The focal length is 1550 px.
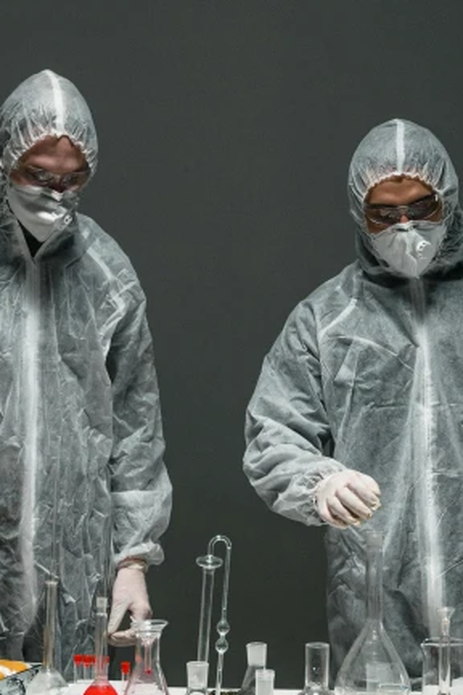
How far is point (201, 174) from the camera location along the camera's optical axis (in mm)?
4944

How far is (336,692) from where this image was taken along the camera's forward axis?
8.37 ft

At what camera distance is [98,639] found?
8.59 feet

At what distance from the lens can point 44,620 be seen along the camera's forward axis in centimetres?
303

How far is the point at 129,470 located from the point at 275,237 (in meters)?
1.91

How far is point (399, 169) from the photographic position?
2.99 meters

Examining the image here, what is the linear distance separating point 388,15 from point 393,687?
293 cm

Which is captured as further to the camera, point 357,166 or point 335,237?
point 335,237

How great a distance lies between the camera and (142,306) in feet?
10.6

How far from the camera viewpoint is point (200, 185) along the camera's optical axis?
4948 millimetres

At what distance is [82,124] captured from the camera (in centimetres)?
307

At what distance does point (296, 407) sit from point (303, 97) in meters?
2.12

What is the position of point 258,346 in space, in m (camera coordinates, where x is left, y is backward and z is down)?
(-0.09, -4.99, 0.00)

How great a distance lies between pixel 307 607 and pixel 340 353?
2113 mm

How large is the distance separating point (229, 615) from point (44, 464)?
201 centimetres

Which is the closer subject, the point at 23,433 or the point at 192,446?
the point at 23,433

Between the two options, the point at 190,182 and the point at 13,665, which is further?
the point at 190,182

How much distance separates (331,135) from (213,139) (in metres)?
0.38

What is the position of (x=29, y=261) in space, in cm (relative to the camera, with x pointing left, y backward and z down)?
(41, -313, -17)

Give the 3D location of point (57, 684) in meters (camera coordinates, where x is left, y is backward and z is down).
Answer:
(0.30, -2.64, 0.57)

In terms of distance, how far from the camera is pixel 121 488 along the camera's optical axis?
10.4 feet
